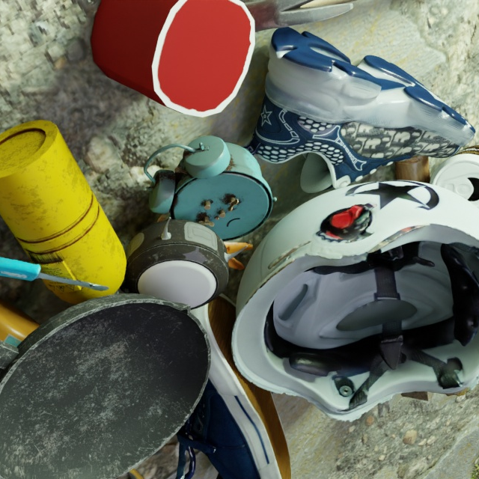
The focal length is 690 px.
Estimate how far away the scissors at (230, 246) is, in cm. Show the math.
Edges: (156, 220), (250, 249)
True size across the line of sight ~ 9.5 cm
Size in pixels = sqrt((250 - 156)**2 + (249 - 220)**2) = 98 px
Distance = focal length * true size / size in pixels = 690 * 9.5 / 98 = 66.9 cm
